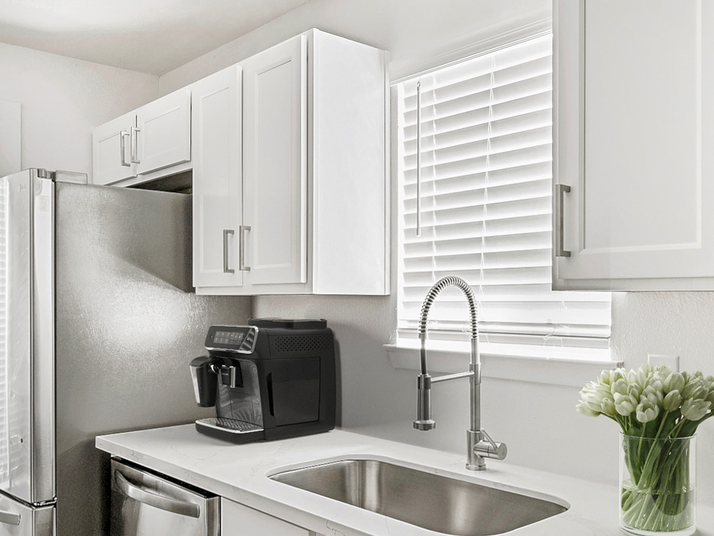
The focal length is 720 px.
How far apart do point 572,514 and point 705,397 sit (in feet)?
1.27

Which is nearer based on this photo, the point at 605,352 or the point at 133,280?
the point at 605,352

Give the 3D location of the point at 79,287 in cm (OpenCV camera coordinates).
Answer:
(-90, 7, 234)

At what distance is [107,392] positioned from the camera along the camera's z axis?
2392 millimetres

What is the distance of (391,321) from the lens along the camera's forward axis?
2.39 meters

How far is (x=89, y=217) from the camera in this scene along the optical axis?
238cm

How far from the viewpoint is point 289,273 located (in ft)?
7.43

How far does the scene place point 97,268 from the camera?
7.82 feet

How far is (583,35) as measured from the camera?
5.05 feet

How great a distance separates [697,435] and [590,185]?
2.08ft

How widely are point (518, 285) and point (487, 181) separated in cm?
32

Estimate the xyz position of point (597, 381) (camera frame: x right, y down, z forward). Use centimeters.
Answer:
(49, 23, 145)

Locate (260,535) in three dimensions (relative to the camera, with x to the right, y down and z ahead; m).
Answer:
(-0.23, 0.64, 1.71)

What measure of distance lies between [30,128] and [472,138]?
232 cm

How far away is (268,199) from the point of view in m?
2.36

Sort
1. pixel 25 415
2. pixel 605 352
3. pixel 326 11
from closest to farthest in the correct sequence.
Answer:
pixel 605 352
pixel 25 415
pixel 326 11

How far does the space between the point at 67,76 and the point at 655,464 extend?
327 centimetres

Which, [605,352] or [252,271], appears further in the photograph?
[252,271]

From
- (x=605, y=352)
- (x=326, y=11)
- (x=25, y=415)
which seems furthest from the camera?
(x=326, y=11)

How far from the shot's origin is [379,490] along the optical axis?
2.07 m

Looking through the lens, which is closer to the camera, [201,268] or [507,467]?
[507,467]

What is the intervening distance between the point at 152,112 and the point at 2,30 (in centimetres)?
87

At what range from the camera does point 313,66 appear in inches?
88.0
